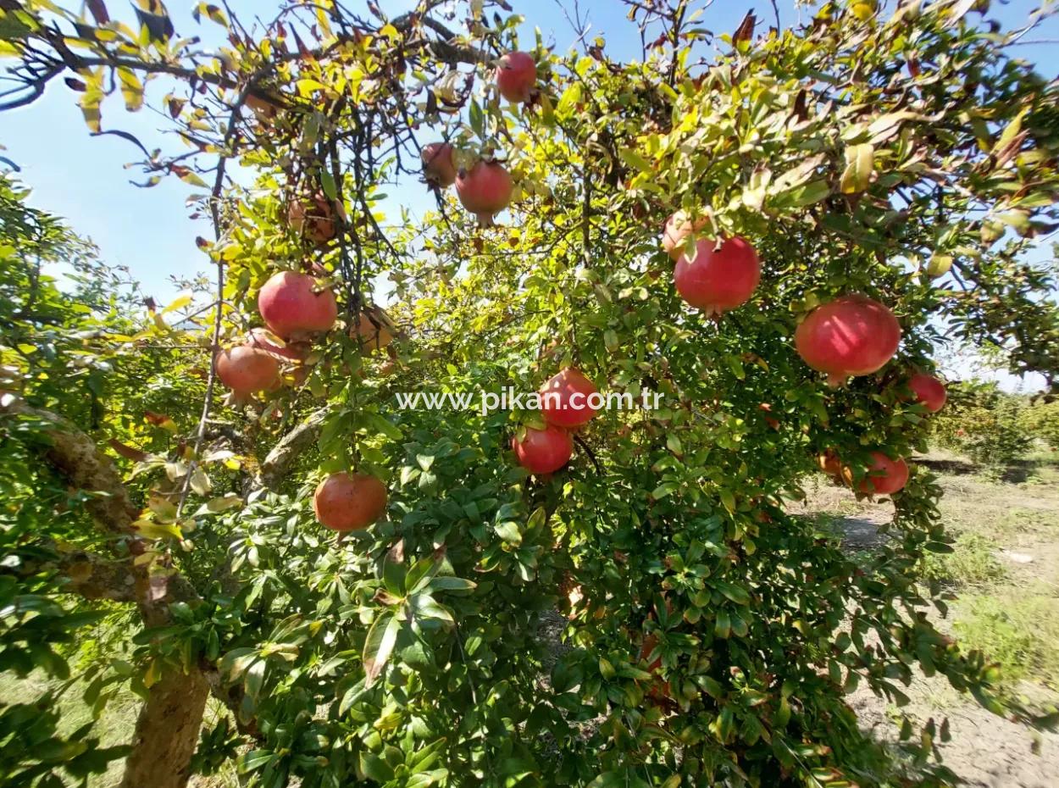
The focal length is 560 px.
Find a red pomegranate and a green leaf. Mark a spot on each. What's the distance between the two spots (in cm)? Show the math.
Red pomegranate: pixel (847, 337), depth ≈ 49.5 cm
Green leaf: pixel (379, 645), depth ≈ 42.0 cm
Difference in the image plane ≈ 45.9 cm
Depth difference = 49.5 - 42.0 = 7.5 cm
Straight-line distance = √(difference in the image plane² + depth difference²) = √(45.9² + 7.5²) = 46.5 cm
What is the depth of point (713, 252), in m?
0.480
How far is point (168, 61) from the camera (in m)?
0.446
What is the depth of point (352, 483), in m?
0.546
